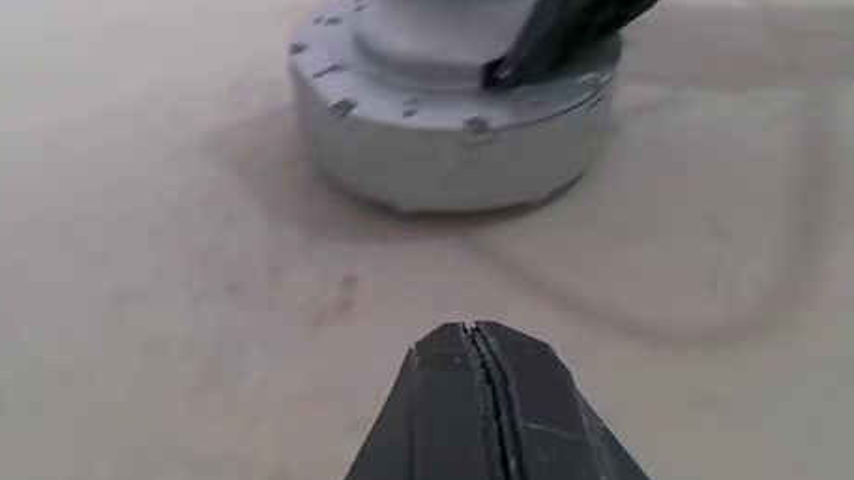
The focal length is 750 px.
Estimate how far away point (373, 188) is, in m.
0.200
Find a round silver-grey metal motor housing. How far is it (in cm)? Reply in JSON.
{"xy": [399, 122], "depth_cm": 18.4}
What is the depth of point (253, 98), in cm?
26.2
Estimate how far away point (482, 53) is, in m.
0.191
